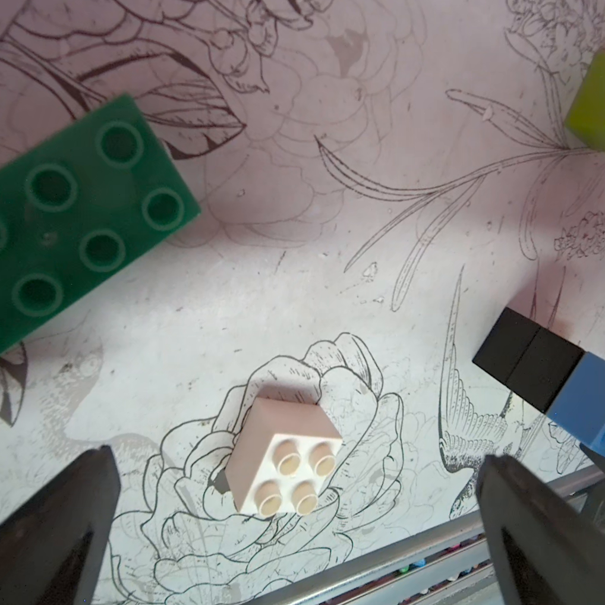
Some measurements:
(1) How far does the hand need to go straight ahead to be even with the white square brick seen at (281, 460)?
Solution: 1.1 inches
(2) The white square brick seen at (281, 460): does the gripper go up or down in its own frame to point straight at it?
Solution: down
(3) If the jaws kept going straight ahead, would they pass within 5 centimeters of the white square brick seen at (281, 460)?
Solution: yes
